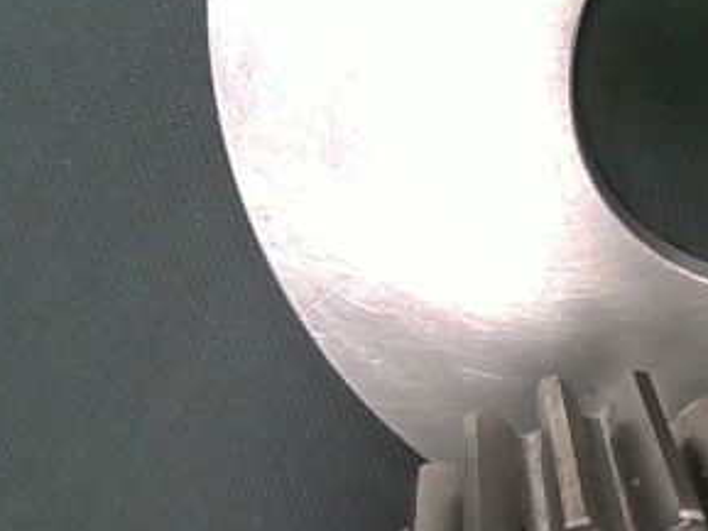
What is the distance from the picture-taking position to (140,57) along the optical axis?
131 millimetres

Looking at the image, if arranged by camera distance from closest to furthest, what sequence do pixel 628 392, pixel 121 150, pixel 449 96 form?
pixel 628 392, pixel 449 96, pixel 121 150

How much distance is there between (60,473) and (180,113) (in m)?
0.063

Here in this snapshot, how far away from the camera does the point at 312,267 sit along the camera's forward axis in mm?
126

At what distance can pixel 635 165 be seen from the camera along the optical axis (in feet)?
0.386

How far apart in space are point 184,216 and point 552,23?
57 millimetres

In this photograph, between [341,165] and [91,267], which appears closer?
[341,165]

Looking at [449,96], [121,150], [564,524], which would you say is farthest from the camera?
[121,150]

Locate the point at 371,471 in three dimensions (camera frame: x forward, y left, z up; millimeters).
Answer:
(142, -3, -31)

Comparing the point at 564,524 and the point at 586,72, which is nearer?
the point at 564,524

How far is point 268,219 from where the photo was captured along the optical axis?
12.5cm

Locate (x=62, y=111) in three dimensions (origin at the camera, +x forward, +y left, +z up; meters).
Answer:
(0.136, 0.037, 0.020)

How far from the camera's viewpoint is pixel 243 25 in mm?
118

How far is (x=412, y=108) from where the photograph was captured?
116mm

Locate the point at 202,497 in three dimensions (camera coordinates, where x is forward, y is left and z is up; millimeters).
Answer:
(152, 24, -37)

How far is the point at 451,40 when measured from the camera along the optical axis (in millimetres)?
112

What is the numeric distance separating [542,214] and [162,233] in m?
0.053

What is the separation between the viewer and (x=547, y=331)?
0.120 metres

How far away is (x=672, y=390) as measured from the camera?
4.65 inches

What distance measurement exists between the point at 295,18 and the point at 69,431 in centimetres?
7.5

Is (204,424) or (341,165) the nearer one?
(341,165)

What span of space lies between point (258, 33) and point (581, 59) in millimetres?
38

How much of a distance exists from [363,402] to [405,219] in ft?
0.104
